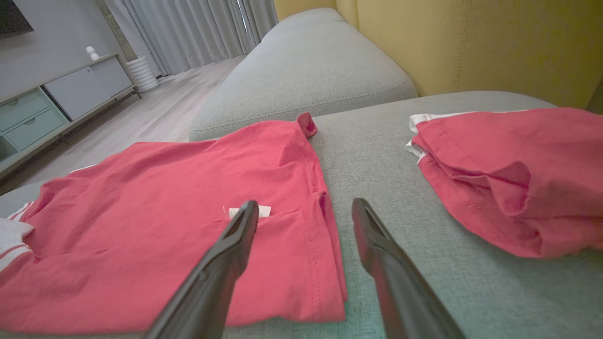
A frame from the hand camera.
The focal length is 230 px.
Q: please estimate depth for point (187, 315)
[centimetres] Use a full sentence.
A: Relative to the camera, point (187, 315) sits at a depth of 5.8 cm.
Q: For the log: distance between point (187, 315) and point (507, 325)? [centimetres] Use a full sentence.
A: The 3D distance between point (187, 315) and point (507, 325) comes to 14.9 cm.
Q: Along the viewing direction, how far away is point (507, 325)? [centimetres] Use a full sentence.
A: The z-distance from the camera to point (507, 325) is 11.2 cm.
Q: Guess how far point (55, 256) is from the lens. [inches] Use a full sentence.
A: The camera is separated from point (55, 256) by 7.7 in.
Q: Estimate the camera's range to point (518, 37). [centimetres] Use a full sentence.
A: Point (518, 37) sits 34.6 cm from the camera.
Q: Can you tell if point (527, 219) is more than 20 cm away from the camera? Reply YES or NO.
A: NO
